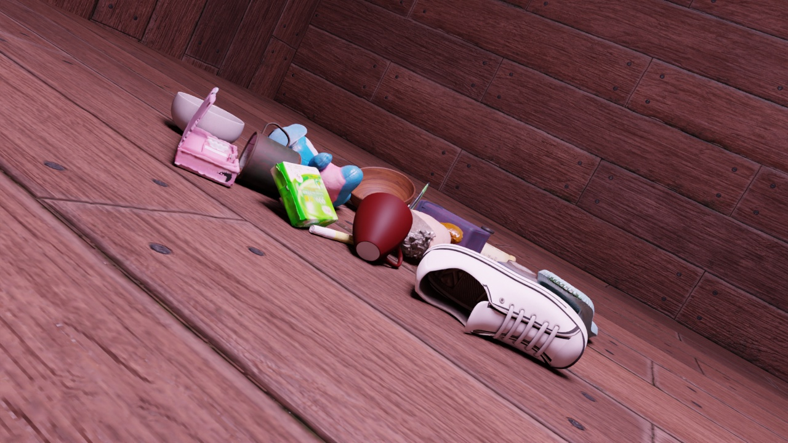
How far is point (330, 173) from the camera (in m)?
1.00
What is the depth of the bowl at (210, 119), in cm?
106.4
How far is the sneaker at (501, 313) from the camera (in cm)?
73.8
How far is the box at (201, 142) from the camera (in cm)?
89.7
